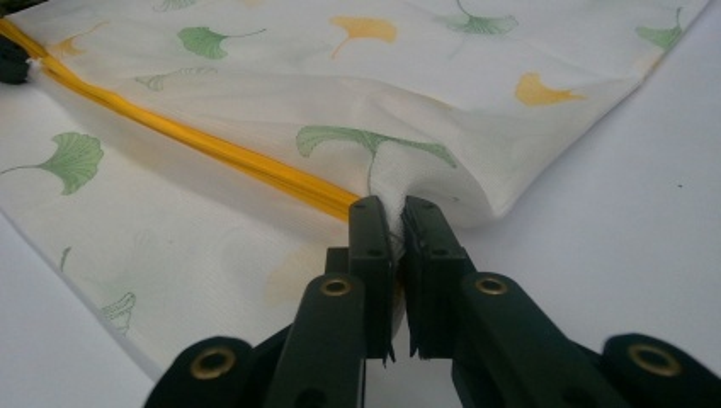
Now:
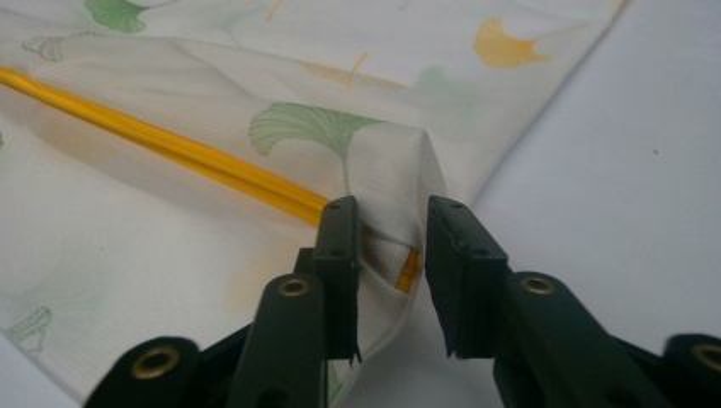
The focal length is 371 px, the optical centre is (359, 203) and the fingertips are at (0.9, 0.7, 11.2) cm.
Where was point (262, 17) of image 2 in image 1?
[327, 56]
